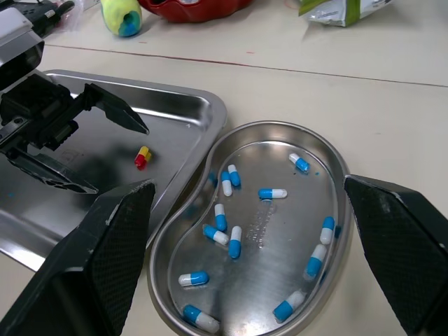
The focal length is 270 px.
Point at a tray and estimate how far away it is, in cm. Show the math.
Pixel: (243, 292)
Edge pixels: (190, 198), (332, 286)
Span in the image = √((332 − 190)² + (286 − 198)²) = 167 px
Real span ≈ 10.9 cm
Depth = focal length × real span ÷ span in the image = 270 × 10.9 ÷ 167 = 17.6 cm
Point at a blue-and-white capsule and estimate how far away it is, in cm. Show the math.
Pixel: (315, 264)
Edge pixels: (308, 280), (323, 245)
Span in the image = √((323 − 308)² + (280 − 245)²) = 38 px
Real span ≈ 2.4 cm
Depth = focal length × real span ÷ span in the image = 270 × 2.4 ÷ 38 = 17.1 cm
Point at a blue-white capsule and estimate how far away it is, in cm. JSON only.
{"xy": [235, 180], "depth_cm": 22.1}
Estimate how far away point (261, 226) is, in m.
0.198
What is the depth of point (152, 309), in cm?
16.7
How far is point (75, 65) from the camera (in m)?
0.412
